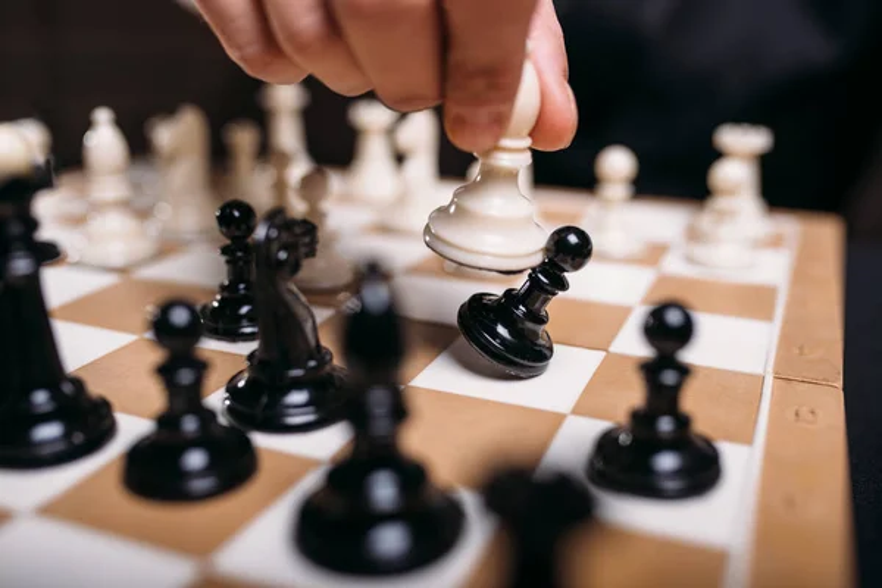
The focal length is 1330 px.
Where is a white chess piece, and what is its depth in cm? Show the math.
Pixel: (496, 200)
Edges: (475, 268), (531, 63)
Size in pixels = √((531 − 475)² + (268 − 63)²) = 213 px
Physical size ≈ 4.7 cm
Depth = focal length × physical size / size in pixels = 1330 × 4.7 / 213 = 29.3 cm
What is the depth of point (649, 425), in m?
0.228
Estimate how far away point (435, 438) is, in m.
0.245
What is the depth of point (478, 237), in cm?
29.1
